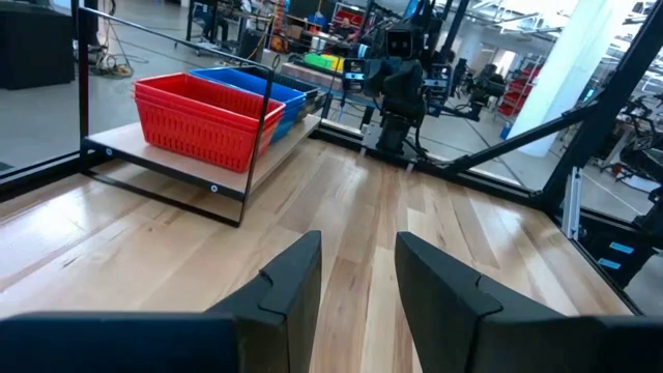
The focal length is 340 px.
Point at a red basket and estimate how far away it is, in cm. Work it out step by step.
Location: (199, 114)
Opposite edges: (136, 101), (255, 135)
Apparent size = √((255 - 136)² + (135 - 101)²) = 124 px
Physical size ≈ 14.6 cm
Distance = focal length × physical size / apparent size = 340 × 14.6 / 124 = 40.0 cm
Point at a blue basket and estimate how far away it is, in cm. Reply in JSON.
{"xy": [247, 79], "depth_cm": 57.4}
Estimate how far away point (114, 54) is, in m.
3.32
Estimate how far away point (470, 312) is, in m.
0.06
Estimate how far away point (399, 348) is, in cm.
30.1
